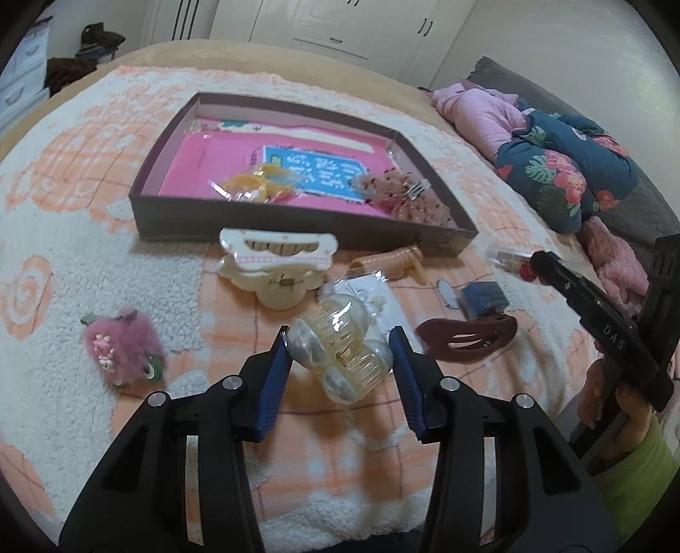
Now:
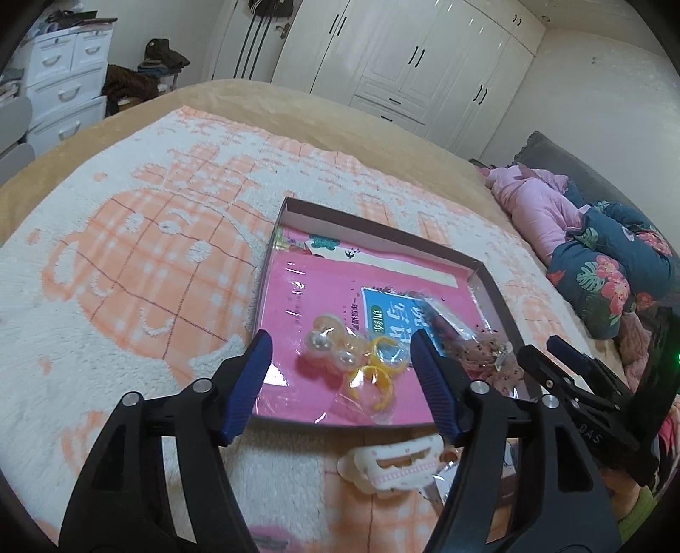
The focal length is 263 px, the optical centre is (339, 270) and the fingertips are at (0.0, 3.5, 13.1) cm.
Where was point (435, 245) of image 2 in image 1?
[344, 116]
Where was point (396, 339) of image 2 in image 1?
[293, 174]
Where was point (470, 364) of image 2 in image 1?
[380, 196]
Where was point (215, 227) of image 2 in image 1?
[140, 126]
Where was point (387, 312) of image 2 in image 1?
[287, 158]
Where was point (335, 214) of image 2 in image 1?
[242, 99]
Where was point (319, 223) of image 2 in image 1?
[229, 109]
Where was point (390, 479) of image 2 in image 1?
[261, 261]
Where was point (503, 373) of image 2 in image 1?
[421, 205]
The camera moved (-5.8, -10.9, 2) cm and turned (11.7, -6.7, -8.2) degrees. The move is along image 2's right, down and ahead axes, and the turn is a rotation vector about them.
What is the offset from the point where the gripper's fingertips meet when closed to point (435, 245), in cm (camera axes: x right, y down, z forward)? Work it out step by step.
Match in image 1: (344, 116)
Lens distortion: too large to triangulate
Estimated depth ≈ 33.5 cm
Right of the camera ≈ 12.8 cm
Down from the camera ≈ -3.4 cm
From the fingertips = (right, down, depth) - fingertips = (12.8, -3.4, 33.5) - (0.0, 3.5, 13.1) = (12.8, -6.9, 20.4) cm
Is that point where the fingertips would close? no
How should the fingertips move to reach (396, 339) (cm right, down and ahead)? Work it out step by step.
Match in image 1: (293, 174)
Lens distortion: too large to triangulate
Estimated depth ≈ 22.7 cm
Right of the camera ≈ 5.1 cm
Down from the camera ≈ 6.2 cm
From the fingertips = (right, down, depth) - fingertips = (5.1, 6.2, 22.7) - (0.0, 3.5, 13.1) = (5.1, 2.7, 9.6) cm
Is that point where the fingertips would close? no
